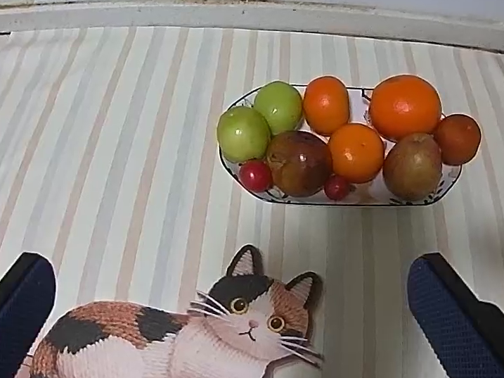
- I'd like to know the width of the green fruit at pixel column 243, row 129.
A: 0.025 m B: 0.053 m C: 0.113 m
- B
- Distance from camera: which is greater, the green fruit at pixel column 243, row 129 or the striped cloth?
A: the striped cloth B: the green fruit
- A
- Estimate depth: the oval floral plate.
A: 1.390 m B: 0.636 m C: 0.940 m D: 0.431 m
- D
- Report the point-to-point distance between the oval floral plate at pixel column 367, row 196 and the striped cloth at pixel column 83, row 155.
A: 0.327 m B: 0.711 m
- A
